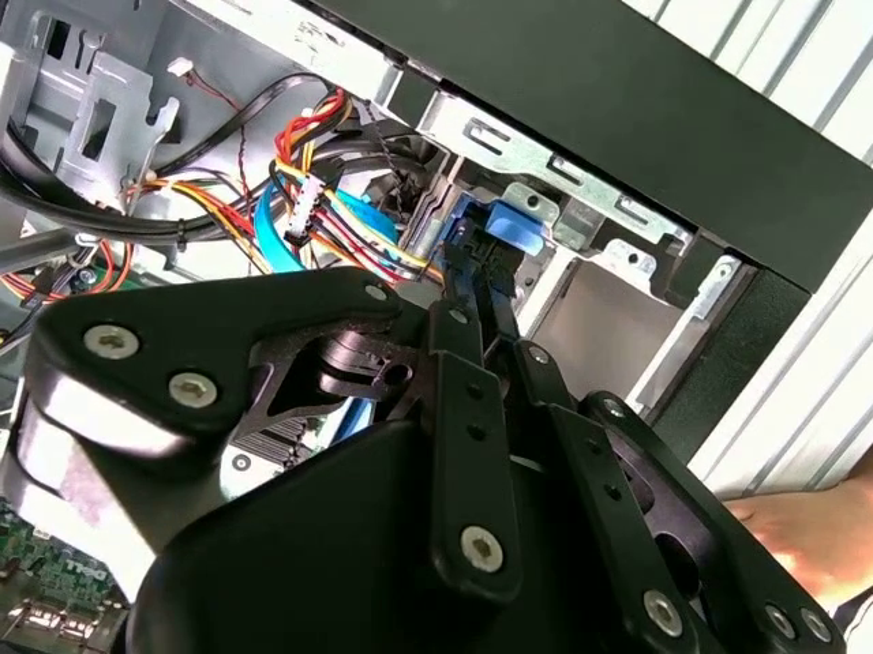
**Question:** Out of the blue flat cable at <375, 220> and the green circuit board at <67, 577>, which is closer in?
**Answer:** the blue flat cable

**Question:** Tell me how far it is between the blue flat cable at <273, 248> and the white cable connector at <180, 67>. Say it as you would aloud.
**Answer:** eighteen centimetres

